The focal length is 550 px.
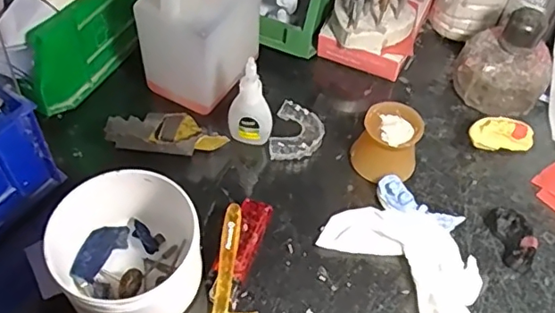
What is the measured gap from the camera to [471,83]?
475 millimetres

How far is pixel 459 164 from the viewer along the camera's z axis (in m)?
0.458

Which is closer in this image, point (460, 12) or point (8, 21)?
point (8, 21)

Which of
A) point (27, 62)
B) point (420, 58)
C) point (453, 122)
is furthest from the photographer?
point (420, 58)

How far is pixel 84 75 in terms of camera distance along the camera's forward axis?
18.47 inches

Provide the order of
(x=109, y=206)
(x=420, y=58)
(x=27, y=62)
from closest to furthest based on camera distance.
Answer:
1. (x=109, y=206)
2. (x=27, y=62)
3. (x=420, y=58)

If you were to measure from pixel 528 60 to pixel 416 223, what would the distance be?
0.567ft

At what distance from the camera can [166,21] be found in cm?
41.0

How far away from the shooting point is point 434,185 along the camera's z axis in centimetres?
44.4

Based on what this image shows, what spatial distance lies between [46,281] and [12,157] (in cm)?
8.7

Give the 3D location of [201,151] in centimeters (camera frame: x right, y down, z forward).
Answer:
(-6.3, -0.4, 44.6)

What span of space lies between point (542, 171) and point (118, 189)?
33.2 centimetres

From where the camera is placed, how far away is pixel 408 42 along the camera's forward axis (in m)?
0.502

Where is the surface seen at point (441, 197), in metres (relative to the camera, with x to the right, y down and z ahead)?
(0.129, 0.032, 0.438)

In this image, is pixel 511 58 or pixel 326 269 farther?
pixel 511 58

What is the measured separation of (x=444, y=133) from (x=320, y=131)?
0.109 m

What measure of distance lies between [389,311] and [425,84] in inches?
9.02

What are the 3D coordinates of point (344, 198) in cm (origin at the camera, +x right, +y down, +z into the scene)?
(5.2, 3.3, 42.7)

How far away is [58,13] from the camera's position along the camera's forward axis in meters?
0.416

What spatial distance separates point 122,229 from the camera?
1.292 ft

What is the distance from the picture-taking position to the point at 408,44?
0.502 m

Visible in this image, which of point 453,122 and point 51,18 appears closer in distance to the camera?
point 51,18
